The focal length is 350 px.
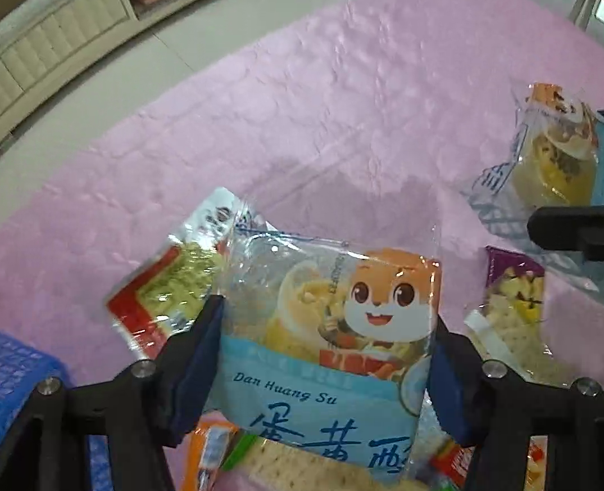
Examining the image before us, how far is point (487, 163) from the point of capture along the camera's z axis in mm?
242

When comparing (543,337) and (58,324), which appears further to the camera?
(58,324)

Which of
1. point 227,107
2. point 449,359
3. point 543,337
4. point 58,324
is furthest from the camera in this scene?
point 227,107

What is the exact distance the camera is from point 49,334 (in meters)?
0.225

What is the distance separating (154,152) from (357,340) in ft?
0.873

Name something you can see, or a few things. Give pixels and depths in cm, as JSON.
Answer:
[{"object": "pink quilt", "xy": [366, 86], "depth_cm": 28.6}, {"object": "purple cracker packet", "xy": [512, 311], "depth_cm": 19.7}, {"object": "orange packet", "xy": [204, 468], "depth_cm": 17.7}, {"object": "blue egg-yolk pastry packet", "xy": [366, 300], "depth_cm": 8.9}]

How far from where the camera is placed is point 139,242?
0.249 m

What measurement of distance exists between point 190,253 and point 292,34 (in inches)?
10.46

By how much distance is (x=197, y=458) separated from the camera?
0.593 ft

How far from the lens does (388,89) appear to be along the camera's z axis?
282mm

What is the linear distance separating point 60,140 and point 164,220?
1.038m

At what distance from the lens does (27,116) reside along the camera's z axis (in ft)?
3.350

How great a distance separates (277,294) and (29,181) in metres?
1.218

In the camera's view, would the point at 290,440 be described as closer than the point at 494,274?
Yes

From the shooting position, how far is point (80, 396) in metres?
0.066

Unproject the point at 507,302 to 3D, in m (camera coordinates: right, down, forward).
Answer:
(0.137, 0.041, 0.201)

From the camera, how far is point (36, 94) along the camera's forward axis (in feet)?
3.111

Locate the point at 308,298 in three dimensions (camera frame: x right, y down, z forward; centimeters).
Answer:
(0.2, 1.4, 9.1)
